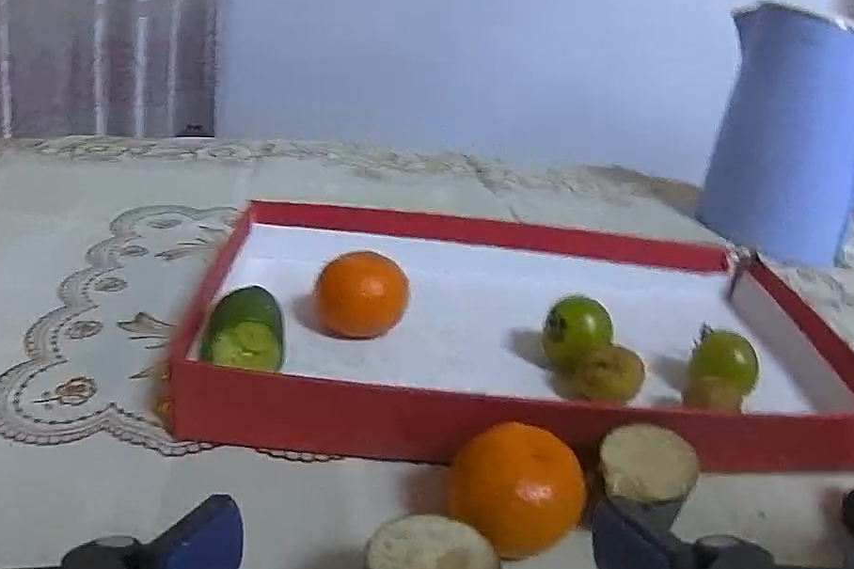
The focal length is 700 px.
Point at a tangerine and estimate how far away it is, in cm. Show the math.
Pixel: (515, 481)
Edge pixels: (465, 445), (570, 530)
Apparent span = sqrt((570 - 465)**2 + (530 - 445)**2) = 135 px
Real span ~ 4.3 cm
Depth = focal length * real span / apparent span = 700 * 4.3 / 135 = 22.3 cm
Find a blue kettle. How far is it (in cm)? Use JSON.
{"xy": [782, 192], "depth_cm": 55.9}
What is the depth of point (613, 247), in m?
0.424
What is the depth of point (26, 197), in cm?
46.7
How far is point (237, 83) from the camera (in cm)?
131.8
